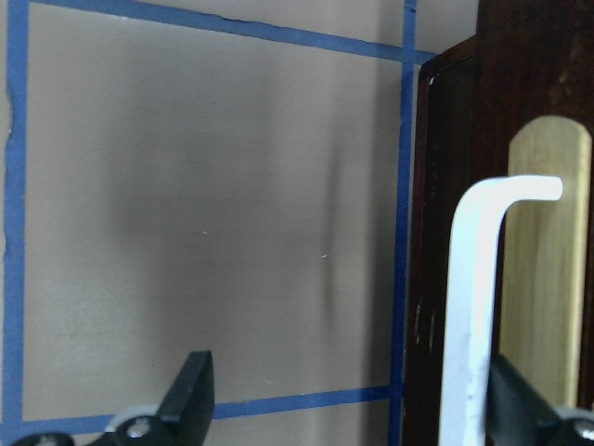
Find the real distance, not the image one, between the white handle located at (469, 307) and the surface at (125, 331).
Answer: 19.5 centimetres.
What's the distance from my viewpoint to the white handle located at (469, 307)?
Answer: 13.6 centimetres.
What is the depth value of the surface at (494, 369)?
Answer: 13.4 centimetres.
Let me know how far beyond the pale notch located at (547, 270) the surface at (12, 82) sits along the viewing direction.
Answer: 7.4 centimetres.
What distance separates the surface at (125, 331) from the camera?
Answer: 24.9 centimetres.
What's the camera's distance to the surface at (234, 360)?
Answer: 27.0 centimetres.
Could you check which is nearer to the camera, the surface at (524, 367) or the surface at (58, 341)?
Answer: The surface at (524, 367).
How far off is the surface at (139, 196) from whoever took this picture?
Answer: 25.0 centimetres.
